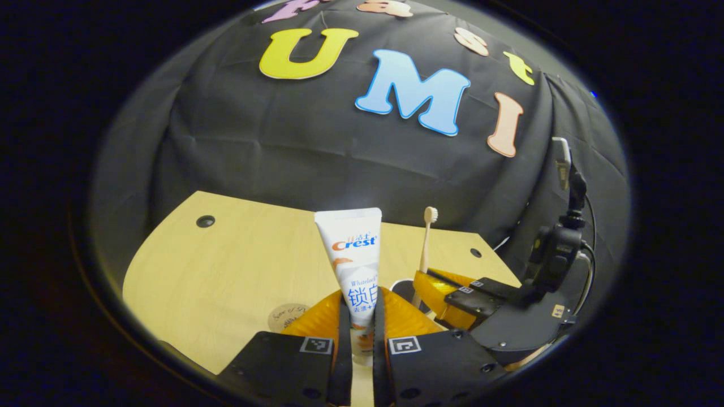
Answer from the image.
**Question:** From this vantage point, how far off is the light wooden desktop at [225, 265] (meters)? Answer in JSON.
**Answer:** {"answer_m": 0.312}

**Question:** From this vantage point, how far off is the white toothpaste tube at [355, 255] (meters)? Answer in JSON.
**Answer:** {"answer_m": 0.089}

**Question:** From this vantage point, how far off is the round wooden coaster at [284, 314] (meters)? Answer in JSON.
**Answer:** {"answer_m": 0.258}

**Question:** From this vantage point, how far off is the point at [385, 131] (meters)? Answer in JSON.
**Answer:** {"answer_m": 0.612}

